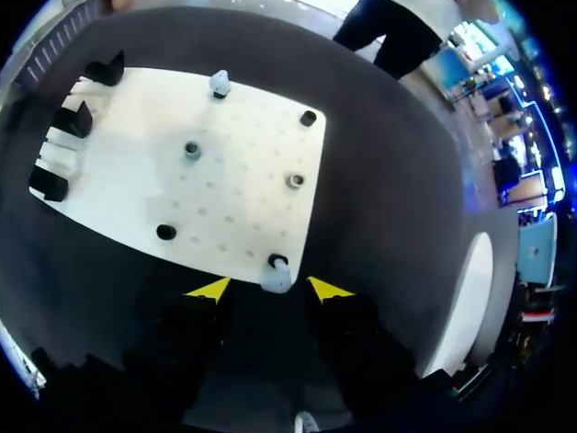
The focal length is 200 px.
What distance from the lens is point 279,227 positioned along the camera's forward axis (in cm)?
14.2

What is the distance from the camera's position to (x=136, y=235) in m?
0.108

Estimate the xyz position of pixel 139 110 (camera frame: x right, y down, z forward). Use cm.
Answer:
(-12.6, -9.0, 11.0)

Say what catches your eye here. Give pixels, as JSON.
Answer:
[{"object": "pale earbud", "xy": [276, 275]}]

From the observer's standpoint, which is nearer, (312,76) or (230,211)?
(230,211)

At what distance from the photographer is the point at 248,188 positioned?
13.7 centimetres

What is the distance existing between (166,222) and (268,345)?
12.6cm

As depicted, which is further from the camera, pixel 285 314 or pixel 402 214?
pixel 402 214

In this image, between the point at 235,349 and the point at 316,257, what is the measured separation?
104 millimetres

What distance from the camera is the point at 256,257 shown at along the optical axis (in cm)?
13.5

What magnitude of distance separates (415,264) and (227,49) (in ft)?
1.095

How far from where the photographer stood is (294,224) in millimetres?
146

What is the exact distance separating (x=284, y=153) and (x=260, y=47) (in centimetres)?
14.6

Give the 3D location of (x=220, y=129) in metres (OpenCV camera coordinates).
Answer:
(-0.052, -0.068, 0.133)

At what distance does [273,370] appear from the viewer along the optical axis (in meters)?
0.136

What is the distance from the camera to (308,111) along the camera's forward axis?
0.481 feet

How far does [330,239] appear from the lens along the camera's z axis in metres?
0.162

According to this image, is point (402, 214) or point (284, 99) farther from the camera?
point (402, 214)
